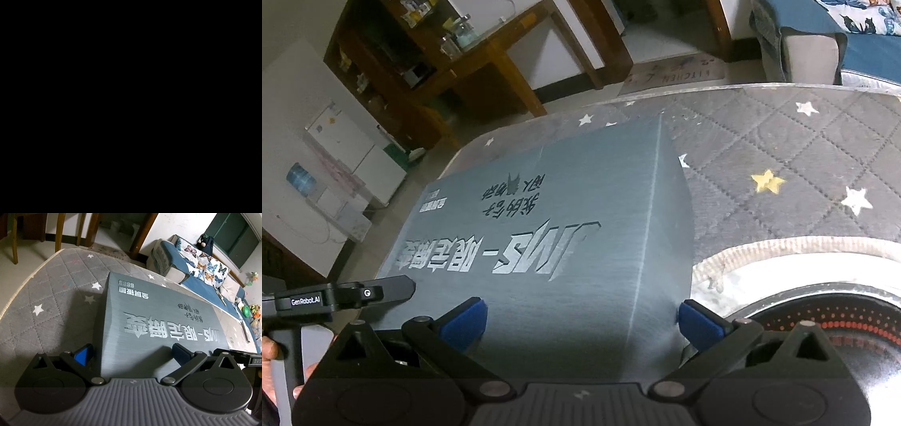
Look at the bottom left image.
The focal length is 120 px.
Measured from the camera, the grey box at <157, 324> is 17.0 centimetres away.
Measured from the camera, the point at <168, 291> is 23.5 centimetres away.
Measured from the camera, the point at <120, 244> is 218.7 centimetres away.
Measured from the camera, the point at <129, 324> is 15.1 centimetres away.
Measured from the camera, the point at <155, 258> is 144.7 centimetres away.
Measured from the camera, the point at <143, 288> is 20.8 centimetres away.
